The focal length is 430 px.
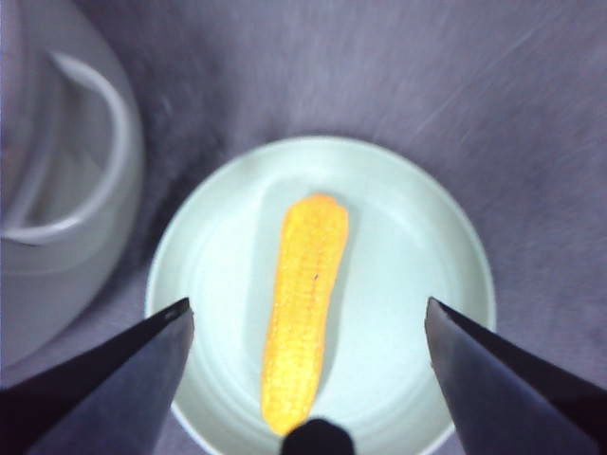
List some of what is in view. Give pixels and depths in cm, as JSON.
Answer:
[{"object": "plate", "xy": [418, 257], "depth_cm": 27.6}, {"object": "corn", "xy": [305, 306], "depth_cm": 23.7}]

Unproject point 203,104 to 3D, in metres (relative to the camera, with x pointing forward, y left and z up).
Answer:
(0.300, 0.075, 0.085)

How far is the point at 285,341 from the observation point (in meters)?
0.235

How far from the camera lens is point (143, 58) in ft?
1.002

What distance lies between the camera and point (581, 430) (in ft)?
0.228

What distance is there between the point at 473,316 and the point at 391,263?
2.28 inches

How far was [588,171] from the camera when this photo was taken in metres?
0.295

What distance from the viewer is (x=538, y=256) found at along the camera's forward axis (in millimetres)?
285

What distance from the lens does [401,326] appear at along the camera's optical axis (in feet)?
0.890

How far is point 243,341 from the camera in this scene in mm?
268

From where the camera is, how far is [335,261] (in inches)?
9.69

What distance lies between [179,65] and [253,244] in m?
0.140

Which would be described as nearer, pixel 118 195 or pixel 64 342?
pixel 118 195

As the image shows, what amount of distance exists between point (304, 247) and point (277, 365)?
6.6 cm

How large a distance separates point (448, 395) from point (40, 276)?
0.177 metres

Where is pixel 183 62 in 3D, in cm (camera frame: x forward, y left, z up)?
(30.5, 9.1, 11.7)

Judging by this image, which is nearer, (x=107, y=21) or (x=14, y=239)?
(x=14, y=239)

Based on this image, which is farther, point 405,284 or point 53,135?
point 405,284
